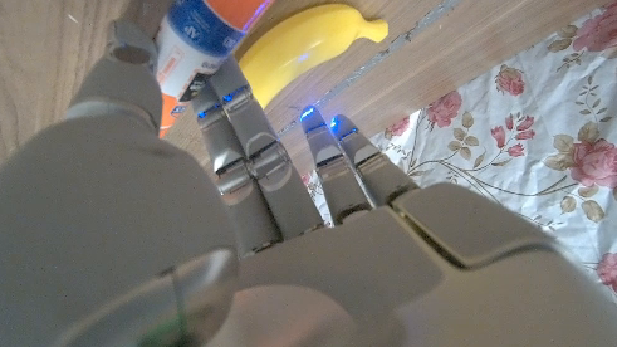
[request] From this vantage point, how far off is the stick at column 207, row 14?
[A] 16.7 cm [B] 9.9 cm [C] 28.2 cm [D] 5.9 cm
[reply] B
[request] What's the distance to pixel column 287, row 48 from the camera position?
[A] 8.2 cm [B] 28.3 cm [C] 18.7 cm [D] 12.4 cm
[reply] C
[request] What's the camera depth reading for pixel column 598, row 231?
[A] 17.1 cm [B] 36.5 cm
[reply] B
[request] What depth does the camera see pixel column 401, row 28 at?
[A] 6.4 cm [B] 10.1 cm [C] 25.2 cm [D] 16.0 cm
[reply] C
